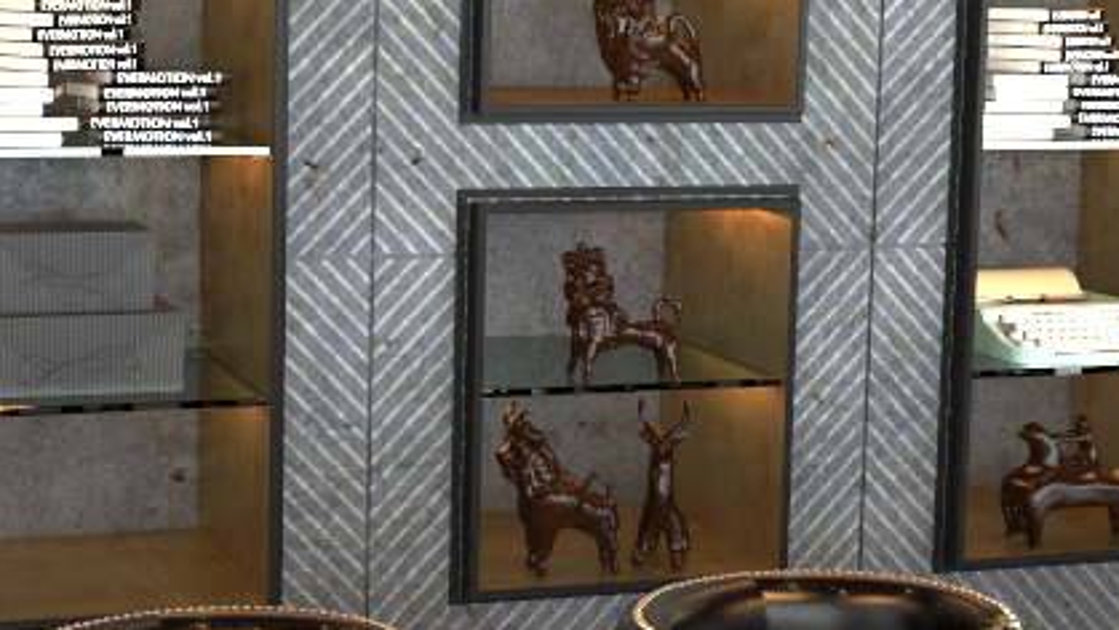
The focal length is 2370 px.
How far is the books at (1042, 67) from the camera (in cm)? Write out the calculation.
Endpoints: (987, 64), (1109, 66)
Physical size ≈ 27.3 cm
Size in the image = √((1109 − 987)² + (66 − 64)²) = 122 px
Depth = focal length × physical size / size in the image = 2370 × 27.3 / 122 = 530.3 cm
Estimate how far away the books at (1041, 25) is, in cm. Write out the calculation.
Endpoints: (987, 22), (1106, 23)
Physical size ≈ 26.1 cm
Size in the image = √((1106 − 987)² + (23 − 22)²) = 119 px
Depth = focal length × physical size / size in the image = 2370 × 26.1 / 119 = 519.8 cm
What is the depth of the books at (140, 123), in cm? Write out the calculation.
Endpoints: (86, 124), (211, 120)
Physical size ≈ 24.6 cm
Size in the image = √((211 − 86)² + (124 − 120)²) = 125 px
Depth = focal length × physical size / size in the image = 2370 × 24.6 / 125 = 466.4 cm
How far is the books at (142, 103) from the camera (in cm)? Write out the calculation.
Endpoints: (81, 101), (219, 103)
Physical size ≈ 27.5 cm
Size in the image = √((219 − 81)² + (103 − 101)²) = 138 px
Depth = focal length × physical size / size in the image = 2370 × 27.5 / 138 = 472.3 cm
